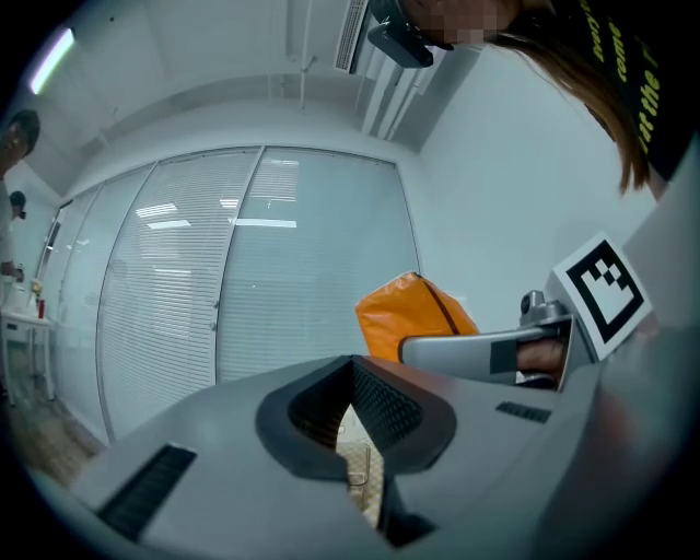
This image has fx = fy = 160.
### What's the 3D distance the surface at (445, 245) to the surface at (241, 211), in inches? Roughly is fine. Answer in a sentence.
The segment joining the surface at (445, 245) and the surface at (241, 211) has a length of 54 in.

### What's the 3D distance the surface at (394, 193) to the surface at (278, 159), in inches? Roughly is fine. Answer in a sentence.
The segment joining the surface at (394, 193) and the surface at (278, 159) has a length of 35 in.

### What's the 3D distance the surface at (483, 304) to the surface at (234, 263), in inches? Roughly is fine. Answer in a sentence.
The segment joining the surface at (483, 304) and the surface at (234, 263) has a length of 54 in.

### Depth reading at the surface at (241, 211), in inches? Roughly is fine. Answer in a sentence.
The surface at (241, 211) appears at a camera distance of 32 in.

### Could you estimate how far the surface at (445, 245) is from the camera, in inches? Roughly is fine. Answer in a sentence.
From the viewpoint of this photo, the surface at (445, 245) is 43 in away.

### Please tell me the depth of the surface at (483, 304) as seen from the camera. Report lengths in inches. Roughly is fine. Answer in a sentence.
The z-distance from the camera to the surface at (483, 304) is 30 in.

### From where the camera is, is the surface at (232, 358) the more distant one compared to the surface at (394, 193)? (Y/N)
N

